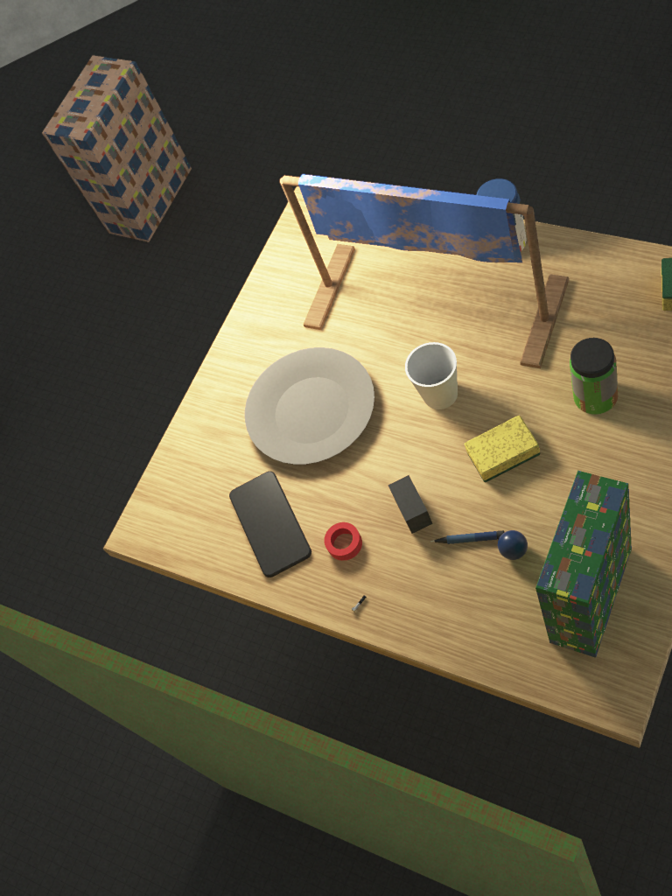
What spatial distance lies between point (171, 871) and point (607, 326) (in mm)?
1415

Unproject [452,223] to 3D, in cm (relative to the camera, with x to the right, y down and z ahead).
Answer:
(15.7, -30.3, 149.5)

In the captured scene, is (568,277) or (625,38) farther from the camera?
(625,38)

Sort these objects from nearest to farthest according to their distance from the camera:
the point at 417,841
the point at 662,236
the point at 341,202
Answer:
the point at 417,841, the point at 341,202, the point at 662,236

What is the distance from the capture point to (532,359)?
1614 millimetres

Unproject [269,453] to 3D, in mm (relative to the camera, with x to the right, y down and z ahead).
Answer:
(-99, 8, 1639)

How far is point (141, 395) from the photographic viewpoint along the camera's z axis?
9.312 feet

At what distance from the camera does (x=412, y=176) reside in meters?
2.956

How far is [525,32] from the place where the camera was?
10.168 ft

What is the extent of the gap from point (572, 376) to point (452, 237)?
0.824 ft

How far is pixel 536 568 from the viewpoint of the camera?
58.11 inches

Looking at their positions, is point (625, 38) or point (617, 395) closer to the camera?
point (617, 395)

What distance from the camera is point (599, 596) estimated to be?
129.9 cm

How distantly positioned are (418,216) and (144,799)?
1.436 m

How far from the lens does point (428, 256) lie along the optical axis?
1763mm

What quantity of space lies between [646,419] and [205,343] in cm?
155.1

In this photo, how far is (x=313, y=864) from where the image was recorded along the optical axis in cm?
218.8
